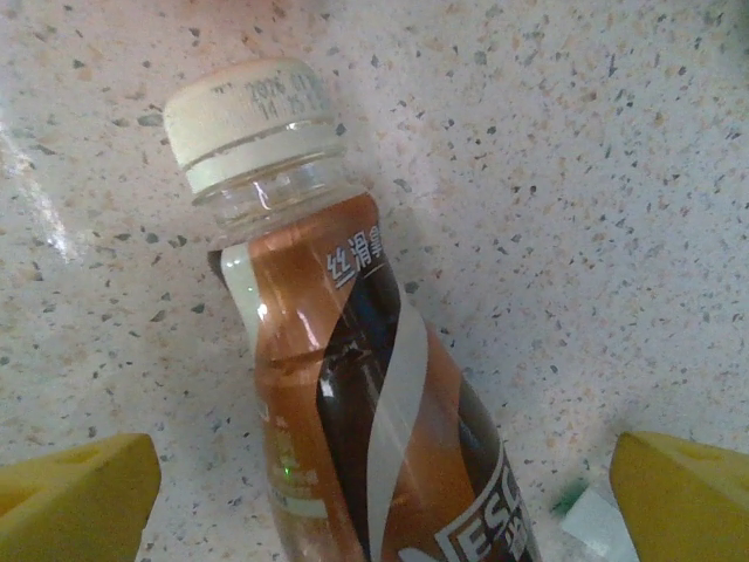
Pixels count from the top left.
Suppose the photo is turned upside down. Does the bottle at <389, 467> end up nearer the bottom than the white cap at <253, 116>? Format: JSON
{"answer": "no"}
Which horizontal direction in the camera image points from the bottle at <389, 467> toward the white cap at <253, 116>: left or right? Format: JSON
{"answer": "left"}
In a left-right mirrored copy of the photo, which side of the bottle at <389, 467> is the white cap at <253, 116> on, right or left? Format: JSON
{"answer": "right"}
